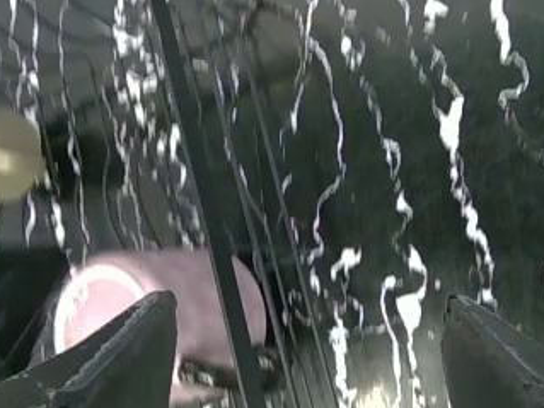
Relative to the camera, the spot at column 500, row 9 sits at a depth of 37.0 centimeters.
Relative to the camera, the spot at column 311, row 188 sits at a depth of 41.7 centimeters.
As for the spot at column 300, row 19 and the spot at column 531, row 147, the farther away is the spot at column 300, row 19.
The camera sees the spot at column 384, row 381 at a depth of 38.7 centimeters.
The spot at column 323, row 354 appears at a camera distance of 40.6 centimeters.
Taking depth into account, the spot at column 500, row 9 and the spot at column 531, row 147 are 8.0 centimeters apart.
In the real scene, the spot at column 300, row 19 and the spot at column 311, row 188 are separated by 10.8 centimeters, point to point.
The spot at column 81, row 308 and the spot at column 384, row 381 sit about 17.6 centimeters from each other.
